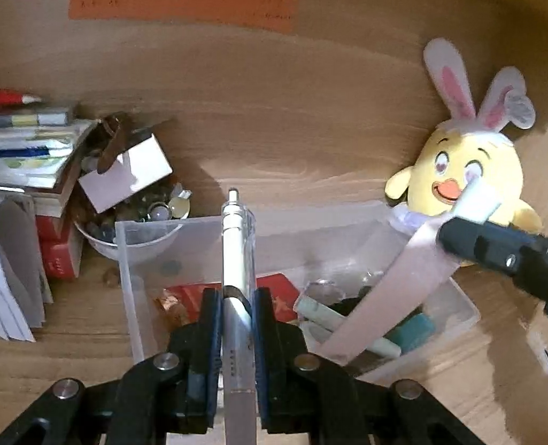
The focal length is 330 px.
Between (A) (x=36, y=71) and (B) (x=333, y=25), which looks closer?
(A) (x=36, y=71)

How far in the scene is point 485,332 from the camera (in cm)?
31.6

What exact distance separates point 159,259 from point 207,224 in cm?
5.2

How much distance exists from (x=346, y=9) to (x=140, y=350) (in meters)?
0.341

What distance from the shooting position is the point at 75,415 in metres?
0.054

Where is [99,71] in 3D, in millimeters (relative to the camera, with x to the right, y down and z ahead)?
(-154, -136, 242)

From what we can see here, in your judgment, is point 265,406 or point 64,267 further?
point 64,267

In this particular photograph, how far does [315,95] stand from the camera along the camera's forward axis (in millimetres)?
332

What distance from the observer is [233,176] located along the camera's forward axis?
363 mm

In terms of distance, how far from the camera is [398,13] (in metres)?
0.291

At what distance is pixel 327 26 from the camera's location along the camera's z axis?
285 mm

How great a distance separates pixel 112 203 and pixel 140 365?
201mm

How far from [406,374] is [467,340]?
104 millimetres

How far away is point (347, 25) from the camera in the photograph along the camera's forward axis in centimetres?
29.0

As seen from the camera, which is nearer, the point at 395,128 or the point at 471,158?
the point at 471,158

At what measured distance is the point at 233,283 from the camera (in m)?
0.129

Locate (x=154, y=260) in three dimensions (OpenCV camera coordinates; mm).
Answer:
(-98, 32, 257)

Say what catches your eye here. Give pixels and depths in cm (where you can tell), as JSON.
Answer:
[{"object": "clear plastic bin", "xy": [148, 295]}, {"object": "wooden desk", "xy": [292, 127], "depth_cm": 34.9}, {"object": "pen", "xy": [239, 298], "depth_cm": 12.4}]
